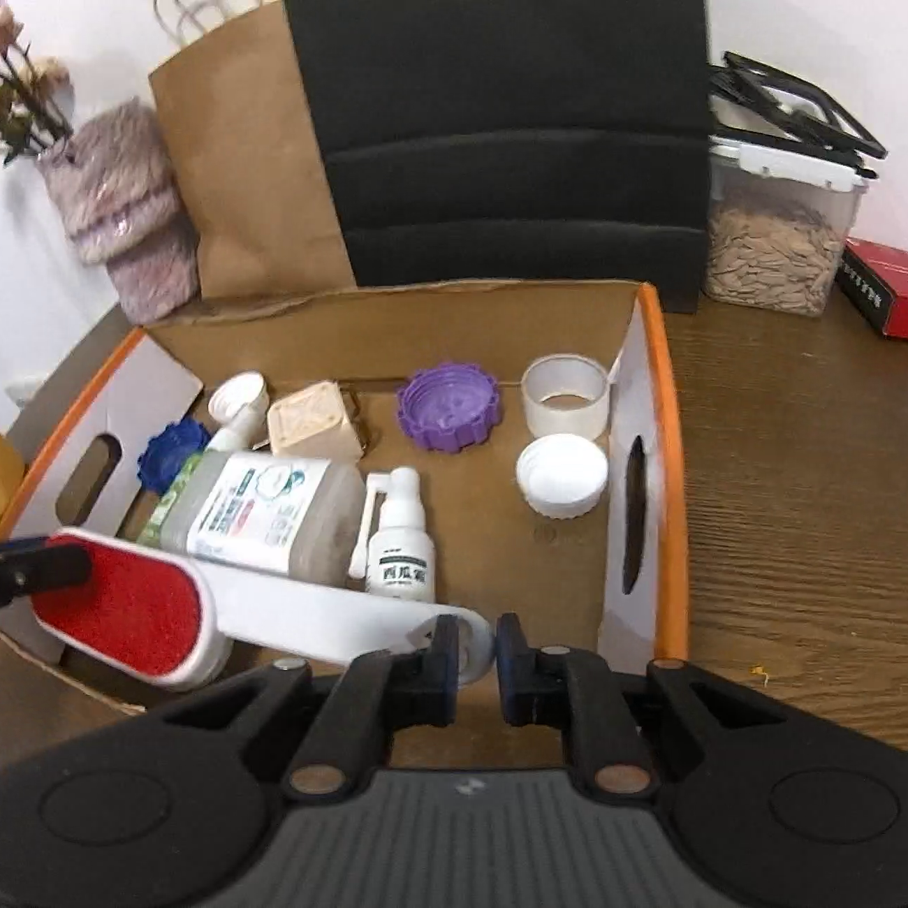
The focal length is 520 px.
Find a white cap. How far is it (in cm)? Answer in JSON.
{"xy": [563, 476], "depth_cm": 23.3}
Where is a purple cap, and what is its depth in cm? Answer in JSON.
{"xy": [449, 406], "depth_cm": 26.3}
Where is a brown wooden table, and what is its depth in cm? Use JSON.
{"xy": [821, 489], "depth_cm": 22.0}
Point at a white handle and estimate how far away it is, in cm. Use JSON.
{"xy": [304, 608], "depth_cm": 16.4}
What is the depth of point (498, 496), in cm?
25.0
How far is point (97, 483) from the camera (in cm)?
26.2
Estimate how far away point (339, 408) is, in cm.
25.7
